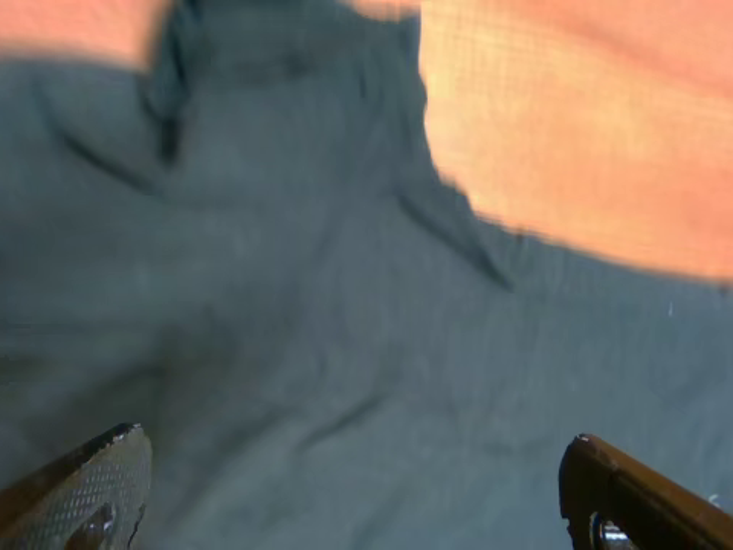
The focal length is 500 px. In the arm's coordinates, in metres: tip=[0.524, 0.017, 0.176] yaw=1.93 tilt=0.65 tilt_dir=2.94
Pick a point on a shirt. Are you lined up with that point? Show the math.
Shirt: at (326, 306)
Where the gripper would land if lowered straight down: (227, 364)
Error right in the image ≈ 0.054 m
Error up in the image ≈ 0.032 m
Image right, in the arm's axes = (cos(yaw), sin(yaw)) = (cos(1.93), sin(1.93)) = (-0.352, 0.936)
Image up, in the arm's axes = (-sin(yaw), cos(yaw)) = (-0.936, -0.352)
Move = error right × image right + error up × image up = 0.054 × (-0.352, 0.936) + 0.032 × (-0.936, -0.352) = (-0.049, 0.039) m
Target = tip + move = (0.524, 0.017) + (-0.049, 0.039) = (0.475, 0.056) m
Length of the move = √((-0.049)² + 0.039²) = 0.063 m
Lined up (within 0.02 m)? 0.063 ≥ 0.02, so no
